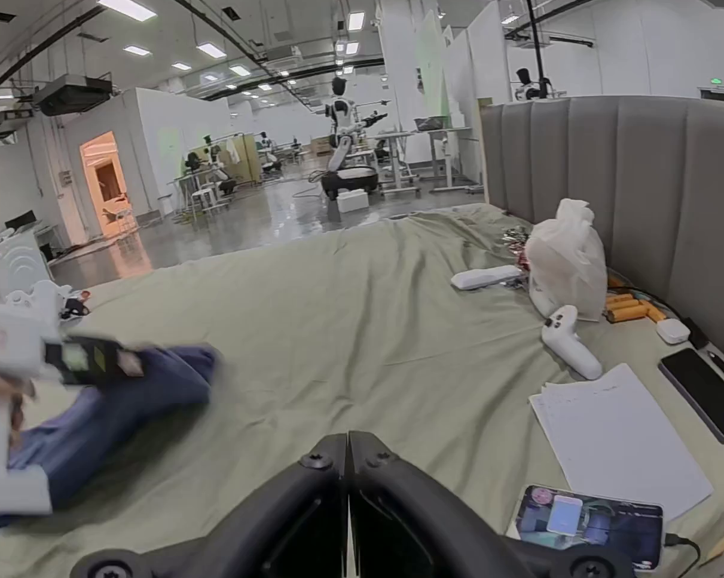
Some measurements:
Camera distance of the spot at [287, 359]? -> 561 millimetres.
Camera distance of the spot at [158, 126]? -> 5822 millimetres.
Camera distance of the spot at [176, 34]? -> 5139 millimetres.
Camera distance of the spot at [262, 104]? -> 6440 millimetres.
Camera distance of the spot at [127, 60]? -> 5036 millimetres.
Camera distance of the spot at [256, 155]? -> 6406 millimetres.
